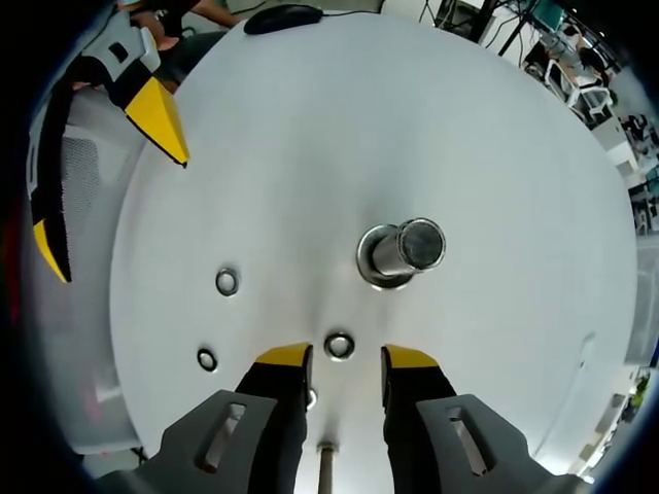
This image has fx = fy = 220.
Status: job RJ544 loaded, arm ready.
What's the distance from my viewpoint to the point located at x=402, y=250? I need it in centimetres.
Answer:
6.8
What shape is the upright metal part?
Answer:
It is a cylinder with a wider round base.
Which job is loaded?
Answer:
Job RJ544.
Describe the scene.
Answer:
A gripper with yellow-tipped fingers is over a white table holding several small metal rings and a shiny metal cylinder with a wider base. Another gripper with yellow tips is at the upper left. A cluttered room with cables and furniture is visible in the background.
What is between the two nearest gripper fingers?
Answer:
A small metal ring lies on the table between the two nearest gripper fingers.
